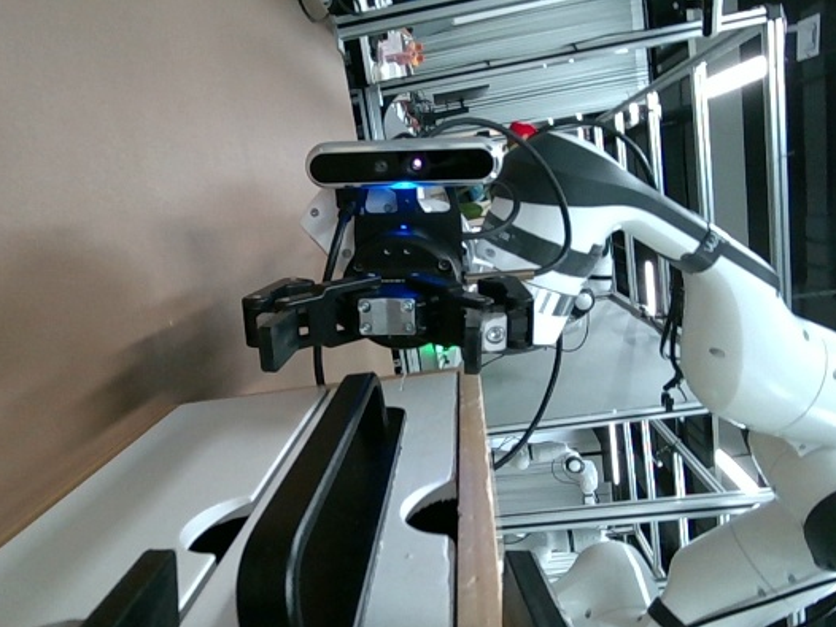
gripper tip distance to the handle at (329, 537) (cm): 2.7
